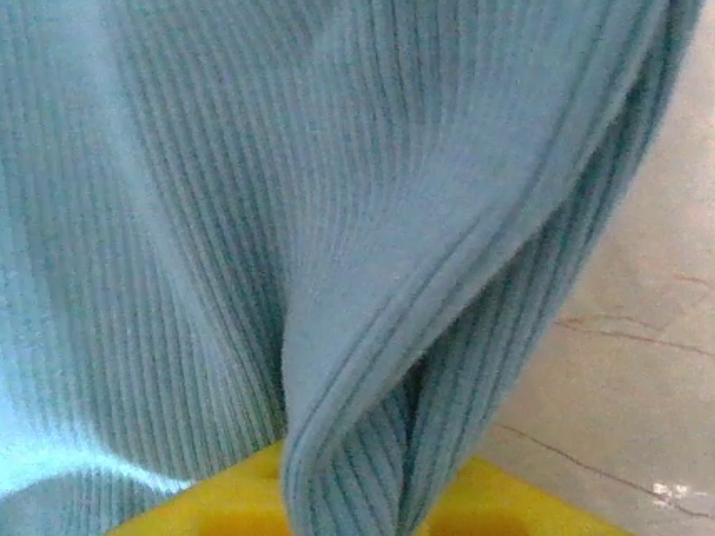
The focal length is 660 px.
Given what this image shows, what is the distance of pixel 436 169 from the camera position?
7.9 cm

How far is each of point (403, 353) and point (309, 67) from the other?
0.132ft

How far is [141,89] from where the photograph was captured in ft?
0.29

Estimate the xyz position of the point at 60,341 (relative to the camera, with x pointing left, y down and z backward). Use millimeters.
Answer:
(48, 12, -106)

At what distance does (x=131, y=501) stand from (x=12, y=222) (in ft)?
0.16

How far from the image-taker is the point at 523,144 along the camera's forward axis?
72mm

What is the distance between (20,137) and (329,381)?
0.07 m

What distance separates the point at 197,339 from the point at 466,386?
0.142 ft

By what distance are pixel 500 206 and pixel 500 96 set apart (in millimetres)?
14

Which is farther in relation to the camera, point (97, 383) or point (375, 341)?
point (97, 383)

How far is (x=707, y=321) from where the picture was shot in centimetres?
8.9

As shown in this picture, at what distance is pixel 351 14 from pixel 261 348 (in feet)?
0.15

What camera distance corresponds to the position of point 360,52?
8.0 cm

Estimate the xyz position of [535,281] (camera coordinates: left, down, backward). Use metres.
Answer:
(-0.021, 0.001, -0.077)

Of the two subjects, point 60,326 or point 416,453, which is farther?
point 60,326

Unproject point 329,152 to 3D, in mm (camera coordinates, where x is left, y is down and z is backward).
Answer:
(4, -15, -85)

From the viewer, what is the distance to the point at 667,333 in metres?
0.09

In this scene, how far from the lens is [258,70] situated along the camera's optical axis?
0.09m

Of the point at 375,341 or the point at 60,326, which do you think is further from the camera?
the point at 60,326

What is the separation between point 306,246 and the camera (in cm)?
8.6

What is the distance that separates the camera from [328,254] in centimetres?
8.2
